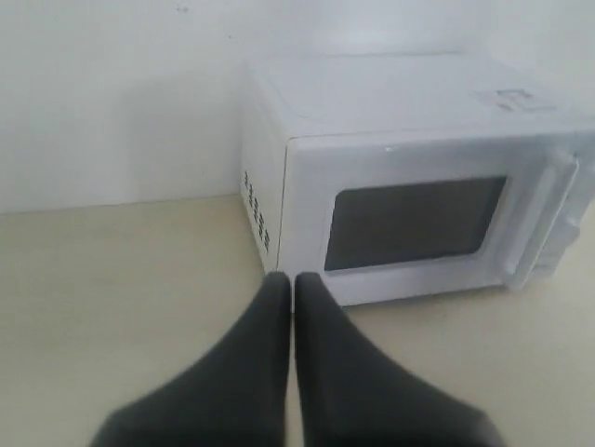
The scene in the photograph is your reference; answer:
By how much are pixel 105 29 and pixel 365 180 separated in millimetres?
420

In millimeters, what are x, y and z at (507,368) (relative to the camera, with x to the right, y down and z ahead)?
(263, 206, 575)

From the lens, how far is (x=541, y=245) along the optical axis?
1.875 feet

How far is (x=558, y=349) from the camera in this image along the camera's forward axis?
0.606 metres

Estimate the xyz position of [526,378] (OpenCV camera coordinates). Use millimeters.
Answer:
(281, 214, 564)

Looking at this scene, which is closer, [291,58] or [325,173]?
[325,173]

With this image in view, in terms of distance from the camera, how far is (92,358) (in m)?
0.535

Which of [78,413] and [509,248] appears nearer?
[78,413]

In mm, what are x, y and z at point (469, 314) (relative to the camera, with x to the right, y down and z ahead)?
(244, 156, 647)

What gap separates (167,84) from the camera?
2.287 ft

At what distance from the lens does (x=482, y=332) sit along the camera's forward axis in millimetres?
619

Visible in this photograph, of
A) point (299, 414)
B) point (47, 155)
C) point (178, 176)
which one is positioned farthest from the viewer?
point (178, 176)

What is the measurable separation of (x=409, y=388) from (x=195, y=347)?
1.761 feet

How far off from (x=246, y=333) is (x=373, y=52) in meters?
0.752

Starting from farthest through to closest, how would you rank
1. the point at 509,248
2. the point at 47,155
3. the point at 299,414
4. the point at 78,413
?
the point at 47,155, the point at 509,248, the point at 78,413, the point at 299,414

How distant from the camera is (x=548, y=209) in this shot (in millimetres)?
553

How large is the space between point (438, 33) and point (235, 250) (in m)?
0.497

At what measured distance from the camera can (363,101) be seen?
1.930 ft

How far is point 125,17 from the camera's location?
63.3 centimetres

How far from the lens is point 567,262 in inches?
30.09

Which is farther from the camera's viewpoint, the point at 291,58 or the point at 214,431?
the point at 291,58

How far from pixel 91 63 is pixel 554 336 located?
0.742m

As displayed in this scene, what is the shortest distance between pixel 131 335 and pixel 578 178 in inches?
23.67
